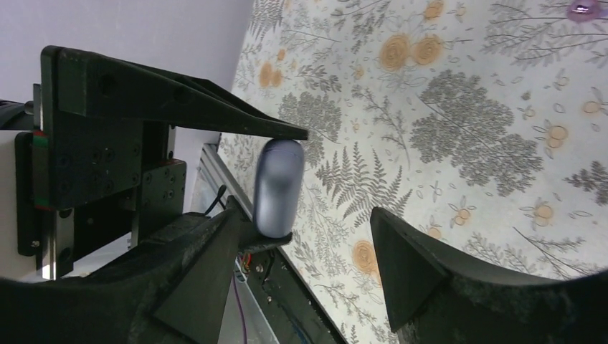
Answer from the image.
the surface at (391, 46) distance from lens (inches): 13.6
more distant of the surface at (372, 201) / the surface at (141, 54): surface at (141, 54)
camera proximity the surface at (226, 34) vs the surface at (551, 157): surface at (551, 157)
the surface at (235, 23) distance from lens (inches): 26.9
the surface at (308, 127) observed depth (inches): 18.2
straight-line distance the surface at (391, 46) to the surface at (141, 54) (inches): 20.4
